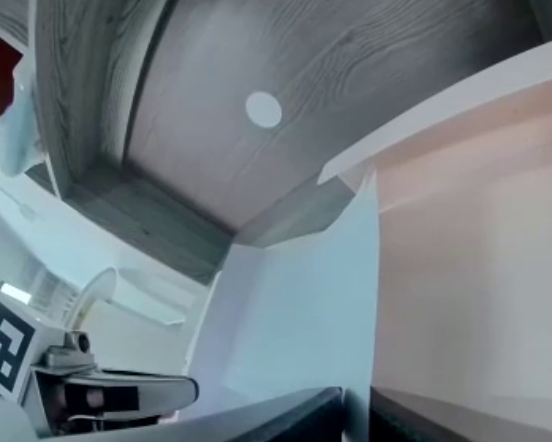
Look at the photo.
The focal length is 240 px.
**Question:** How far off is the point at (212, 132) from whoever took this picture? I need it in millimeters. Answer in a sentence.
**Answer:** The estimated depth of the point at (212, 132) from the camera is 366mm.

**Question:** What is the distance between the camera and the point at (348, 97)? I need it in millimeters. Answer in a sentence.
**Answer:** Seen from the camera, the point at (348, 97) lies at a depth of 251mm.

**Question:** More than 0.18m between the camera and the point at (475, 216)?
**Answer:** No.

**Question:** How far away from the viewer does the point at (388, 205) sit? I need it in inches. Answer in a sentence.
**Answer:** From the lens, the point at (388, 205) is about 6.4in away.

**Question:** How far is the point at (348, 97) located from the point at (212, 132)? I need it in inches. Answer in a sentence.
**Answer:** The distance separating the point at (348, 97) and the point at (212, 132) is roughly 8.0in.

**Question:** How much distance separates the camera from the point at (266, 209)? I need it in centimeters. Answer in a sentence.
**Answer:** Relative to the camera, the point at (266, 209) sits at a depth of 45.0cm.

